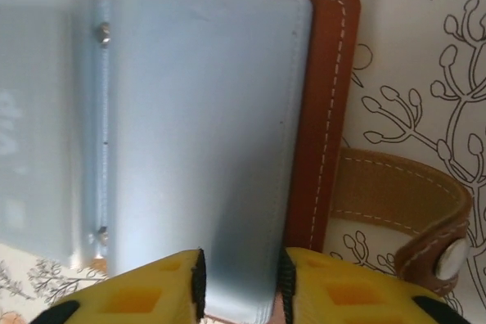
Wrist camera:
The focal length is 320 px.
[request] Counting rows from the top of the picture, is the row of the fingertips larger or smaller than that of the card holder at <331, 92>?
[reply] The row number is larger for the fingertips.
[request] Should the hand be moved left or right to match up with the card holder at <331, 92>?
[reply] Right, that's it.
